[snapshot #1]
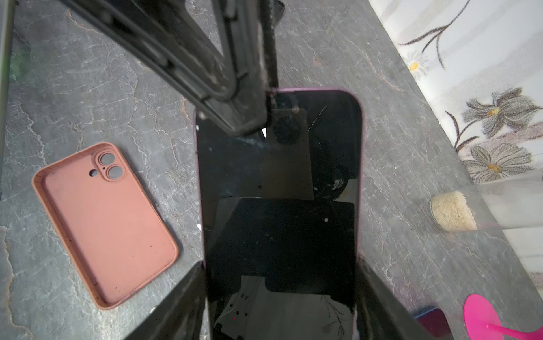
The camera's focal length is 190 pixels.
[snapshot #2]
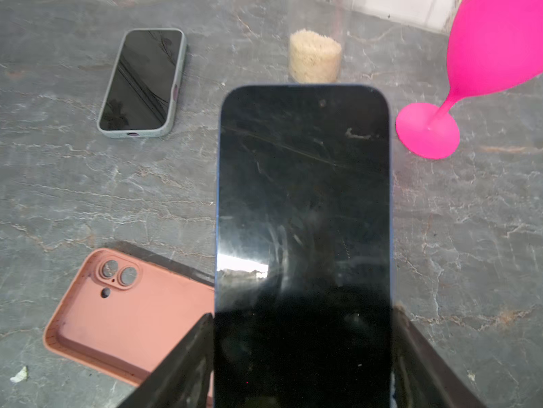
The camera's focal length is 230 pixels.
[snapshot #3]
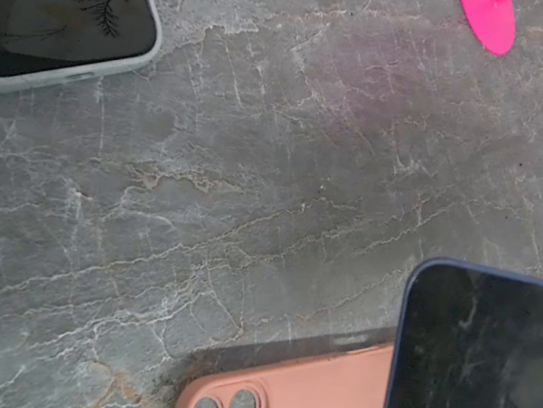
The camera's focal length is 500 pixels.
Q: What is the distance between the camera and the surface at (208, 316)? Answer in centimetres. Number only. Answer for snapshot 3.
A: 20.3
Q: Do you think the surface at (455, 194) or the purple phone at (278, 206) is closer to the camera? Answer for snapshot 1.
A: purple phone at (278, 206)
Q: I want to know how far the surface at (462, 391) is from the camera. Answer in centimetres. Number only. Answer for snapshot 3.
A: 15.3
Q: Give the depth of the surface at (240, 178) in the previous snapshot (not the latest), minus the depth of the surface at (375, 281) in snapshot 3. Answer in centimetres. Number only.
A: -16.9
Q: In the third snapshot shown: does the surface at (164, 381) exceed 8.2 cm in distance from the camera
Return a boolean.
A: true
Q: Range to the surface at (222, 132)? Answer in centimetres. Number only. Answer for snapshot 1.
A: 7.9
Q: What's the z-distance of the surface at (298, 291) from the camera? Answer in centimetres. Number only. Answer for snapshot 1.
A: 8.6
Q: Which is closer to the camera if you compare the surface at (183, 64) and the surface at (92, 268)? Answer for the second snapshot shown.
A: surface at (92, 268)
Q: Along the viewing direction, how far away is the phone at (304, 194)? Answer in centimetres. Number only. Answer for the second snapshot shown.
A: 8.8
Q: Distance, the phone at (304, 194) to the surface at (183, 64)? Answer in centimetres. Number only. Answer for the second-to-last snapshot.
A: 29.8
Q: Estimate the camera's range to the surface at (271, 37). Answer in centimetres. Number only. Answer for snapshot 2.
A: 31.4
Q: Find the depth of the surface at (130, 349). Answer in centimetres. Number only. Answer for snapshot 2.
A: 20.1
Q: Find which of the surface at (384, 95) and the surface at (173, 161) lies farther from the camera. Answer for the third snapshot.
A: surface at (384, 95)
